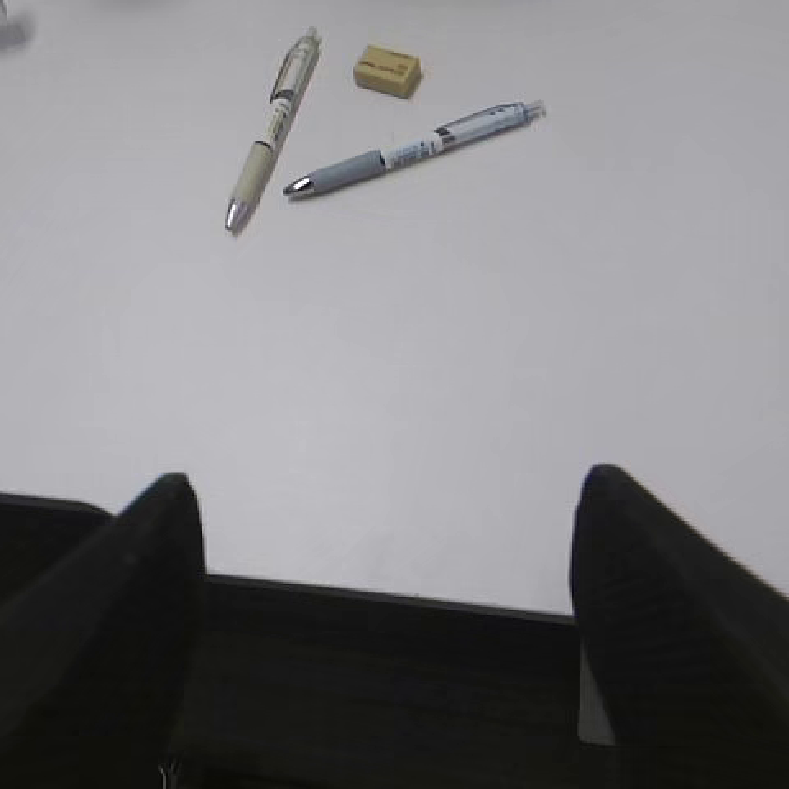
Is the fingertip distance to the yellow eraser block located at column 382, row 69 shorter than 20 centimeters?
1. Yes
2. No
2
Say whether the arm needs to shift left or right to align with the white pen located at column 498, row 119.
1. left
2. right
2
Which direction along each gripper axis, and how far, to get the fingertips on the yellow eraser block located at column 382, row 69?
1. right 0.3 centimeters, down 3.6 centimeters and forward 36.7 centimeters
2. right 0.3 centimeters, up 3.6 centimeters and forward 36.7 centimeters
2
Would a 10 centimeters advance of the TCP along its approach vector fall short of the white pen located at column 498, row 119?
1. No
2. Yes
2
